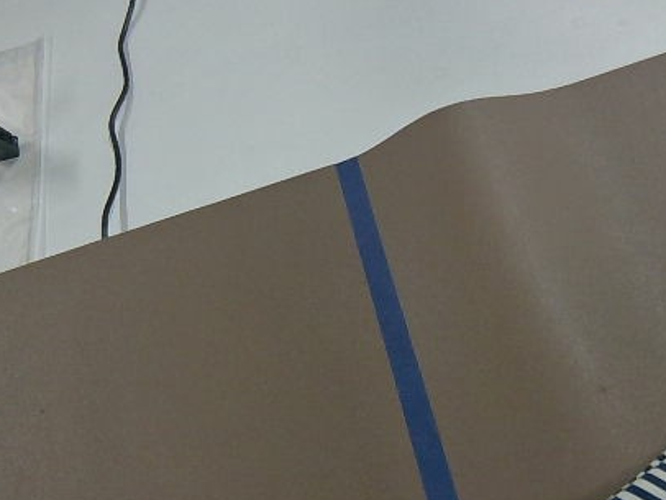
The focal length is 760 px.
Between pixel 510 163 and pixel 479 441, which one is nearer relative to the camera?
pixel 479 441

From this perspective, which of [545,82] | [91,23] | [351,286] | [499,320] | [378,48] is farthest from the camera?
[91,23]

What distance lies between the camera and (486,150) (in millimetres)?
315

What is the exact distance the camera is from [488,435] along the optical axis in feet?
0.828

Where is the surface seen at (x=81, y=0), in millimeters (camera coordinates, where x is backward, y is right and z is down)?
(-637, -202, -200)

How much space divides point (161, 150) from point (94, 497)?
0.947ft

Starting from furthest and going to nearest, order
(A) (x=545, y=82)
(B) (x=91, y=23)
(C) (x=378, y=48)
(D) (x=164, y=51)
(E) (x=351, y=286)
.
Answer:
(B) (x=91, y=23)
(D) (x=164, y=51)
(C) (x=378, y=48)
(A) (x=545, y=82)
(E) (x=351, y=286)

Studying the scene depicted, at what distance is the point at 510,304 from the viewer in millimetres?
276

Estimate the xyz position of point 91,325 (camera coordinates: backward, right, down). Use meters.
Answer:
(-0.324, -0.100, 0.031)

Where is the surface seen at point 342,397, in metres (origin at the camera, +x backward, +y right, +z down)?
(-0.275, 0.003, 0.053)

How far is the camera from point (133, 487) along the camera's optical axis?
279 mm

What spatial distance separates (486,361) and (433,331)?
2.3 cm

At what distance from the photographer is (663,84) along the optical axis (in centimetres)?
31.0

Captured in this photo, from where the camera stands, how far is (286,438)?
272 mm

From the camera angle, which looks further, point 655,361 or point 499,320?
point 499,320

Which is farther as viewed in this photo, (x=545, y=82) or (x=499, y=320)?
(x=545, y=82)

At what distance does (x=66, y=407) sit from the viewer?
1.001 ft

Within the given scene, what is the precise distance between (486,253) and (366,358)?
61 millimetres

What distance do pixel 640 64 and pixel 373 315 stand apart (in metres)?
0.158

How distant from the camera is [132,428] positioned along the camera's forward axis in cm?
29.2

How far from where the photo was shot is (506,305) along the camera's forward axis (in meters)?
0.276

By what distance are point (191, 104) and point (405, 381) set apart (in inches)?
12.96

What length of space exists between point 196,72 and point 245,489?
0.363m
